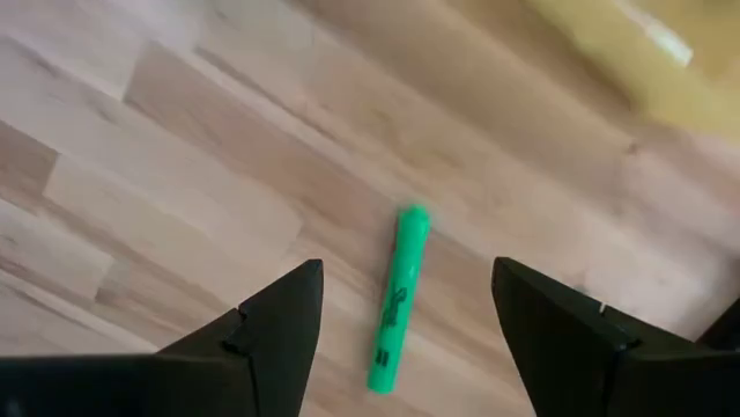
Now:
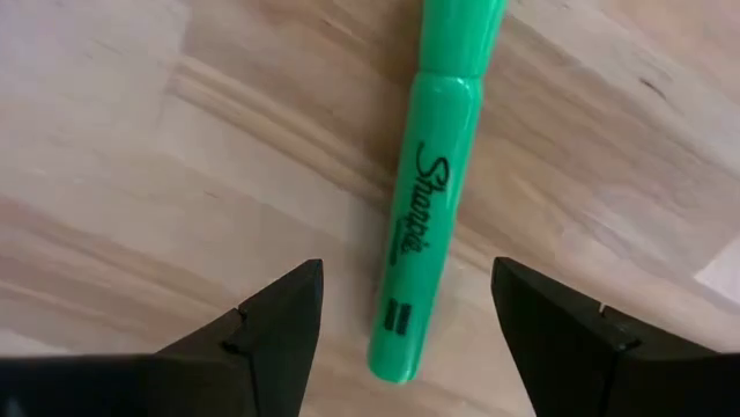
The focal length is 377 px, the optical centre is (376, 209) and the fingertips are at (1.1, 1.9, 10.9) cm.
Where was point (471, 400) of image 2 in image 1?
[423, 411]
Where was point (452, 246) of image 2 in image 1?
[410, 325]
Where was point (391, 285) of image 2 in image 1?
[380, 341]
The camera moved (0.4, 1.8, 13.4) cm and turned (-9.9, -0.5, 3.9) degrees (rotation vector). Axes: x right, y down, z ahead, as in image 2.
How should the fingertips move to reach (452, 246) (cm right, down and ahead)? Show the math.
Same point in image 1: (410, 325)
Lens distortion: small
Without the rotation = (410, 325) rotated by (9.9, 0.5, -3.9) degrees = (417, 254)
Disparity in x = 417 - 452 = -35 px
Pixels from centre = 417 - 376 = 41 px
Depth = (focal length * move right - pixels from centre * move ahead) / disparity = (377 * 0.4 - 41 * 13.4) / (-35) = (150.8 - 549.4) / (-35) = -398.6 / (-35) = 11.4 cm
Right of the camera = (x - centre x) * depth / focal length = (452 - 376) * 11.4 / 377 = 2.3 cm
Down from the camera = (y - centre y) * depth / focal length = (246 - 209) * 11.4 / 377 = 1.1 cm
Offset = (right, down, depth) - fingertips = (2.3, 1.1, 11.4) - (1.1, 1.9, 10.9) = (1.2, -0.8, 0.5) cm
If I closed now, would that point be between the fingertips? maybe
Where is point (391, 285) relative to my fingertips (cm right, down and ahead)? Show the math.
Same point in image 1: (380, 341)
Lens distortion: small
Without the rotation = (380, 341) rotated by (9.9, 0.5, -3.9) degrees = (389, 271)
Disparity in y = 271 - 285 = -14 px
Pixels from centre = 271 - 209 = 62 px
Depth = (focal length * move down - pixels from centre * move ahead) / disparity = (377 * 1.8 - 62 * 13.4) / (-14) = (678.6 - 830.8) / (-14) = -152.2 / (-14) = 10.9 cm
Right of the camera = (x - centre x) * depth / focal length = (391 - 376) * 10.9 / 377 = 0.4 cm
Down from the camera = (y - centre y) * depth / focal length = (285 - 209) * 10.9 / 377 = 2.2 cm
Offset = (right, down, depth) - fingertips = (0.4, 2.2, 10.9) - (1.1, 1.9, 10.9) = (-0.7, 0.3, 0.0) cm
If I closed now, would that point be between the fingertips? yes
